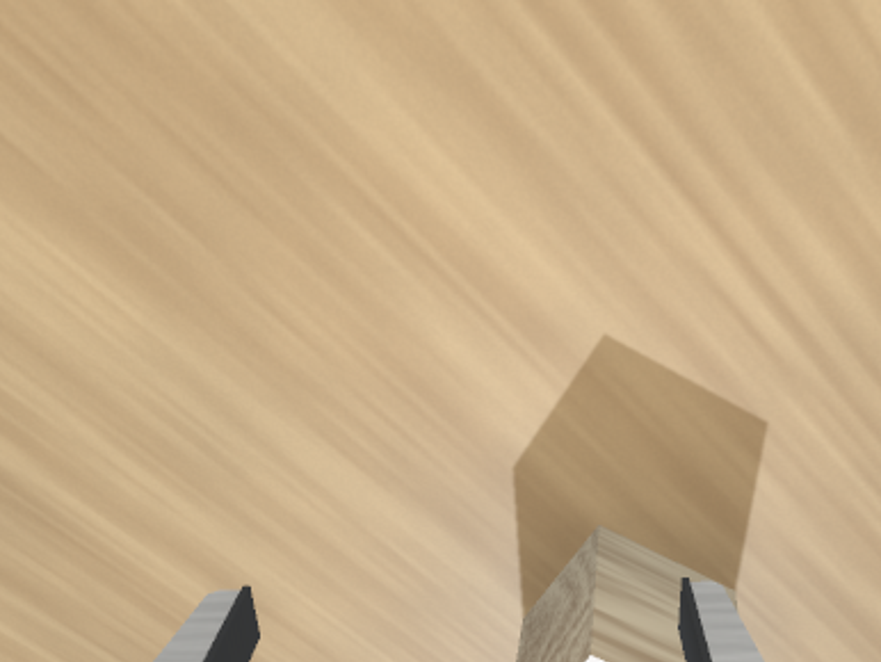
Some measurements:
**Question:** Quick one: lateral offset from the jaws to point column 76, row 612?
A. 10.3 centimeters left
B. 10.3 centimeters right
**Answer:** A

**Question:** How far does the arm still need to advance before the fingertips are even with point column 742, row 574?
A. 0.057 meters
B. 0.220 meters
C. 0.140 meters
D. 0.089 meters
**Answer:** A

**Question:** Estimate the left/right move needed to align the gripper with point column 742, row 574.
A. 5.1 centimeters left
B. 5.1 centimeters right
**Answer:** B

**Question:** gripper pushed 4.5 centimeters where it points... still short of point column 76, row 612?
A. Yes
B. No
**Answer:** A

